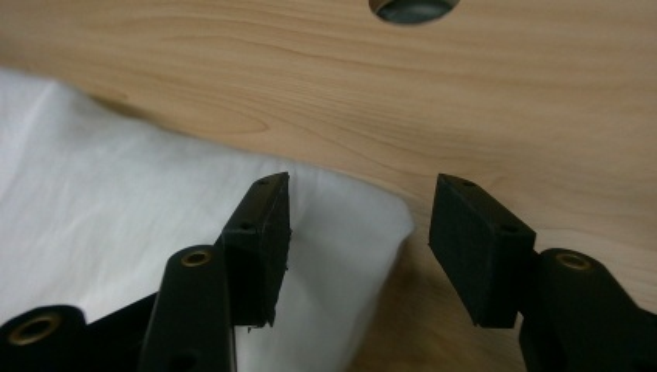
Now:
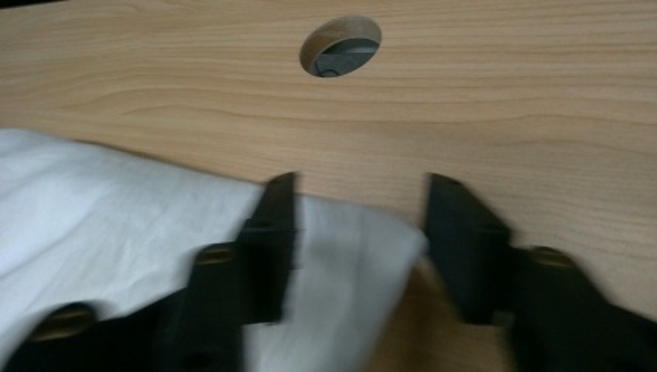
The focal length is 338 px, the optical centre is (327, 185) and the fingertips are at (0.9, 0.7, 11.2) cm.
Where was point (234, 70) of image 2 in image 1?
[293, 8]
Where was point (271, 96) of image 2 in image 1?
[337, 39]
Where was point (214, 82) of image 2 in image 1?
[269, 18]
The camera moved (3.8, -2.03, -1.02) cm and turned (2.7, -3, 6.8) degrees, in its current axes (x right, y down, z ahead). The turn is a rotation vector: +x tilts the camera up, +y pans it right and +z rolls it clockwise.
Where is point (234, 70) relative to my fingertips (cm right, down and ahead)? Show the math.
Match in image 1: (293, 8)
Lens distortion: small
Without the rotation = (293, 8) rotated by (-2.7, 3, -6.8) degrees = (292, 33)
Shift in x = 292 - 234 = 58 px
Pixels from centre = 292 - 327 = -35 px
Depth = (focal length * move right - pixels from centre * move ahead) / shift = (338 * 3.8 - (-35) * (-1.02)) / 58 = (1284.4 - 35.7) / 58 = 1248.7 / 58 = 21.5 cm
Right of the camera = (x - centre x) * depth / focal length = (234 - 327) * 21.5 / 338 = -5.9 cm
Down from the camera = (y - centre y) * depth / focal length = (70 - 185) * 21.5 / 338 = -7.3 cm
From the fingertips = (right, down, depth) - fingertips = (-5.9, -7.3, 21.5) - (0.9, 0.7, 11.2) = (-6.8, -8.0, 10.3) cm
Between the fingers? no
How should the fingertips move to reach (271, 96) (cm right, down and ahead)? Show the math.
Match in image 1: (337, 39)
Lens distortion: small
Without the rotation = (337, 39) rotated by (-2.7, 3, -6.8) degrees = (338, 56)
Shift in x = 338 - 271 = 67 px
Pixels from centre = 338 - 327 = 11 px
Depth = (focal length * move right - pixels from centre * move ahead) / shift = (338 * 3.8 - 11 * (-1.02)) / 67 = (1284.4 - (-11.22)) / 67 = 1295.62 / 67 = 19.3 cm
Right of the camera = (x - centre x) * depth / focal length = (271 - 327) * 19.3 / 338 = -3.2 cm
Down from the camera = (y - centre y) * depth / focal length = (96 - 185) * 19.3 / 338 = -5.1 cm
From the fingertips = (right, down, depth) - fingertips = (-3.2, -5.1, 19.3) - (0.9, 0.7, 11.2) = (-4.1, -5.8, 8.1) cm
Between the fingers? no
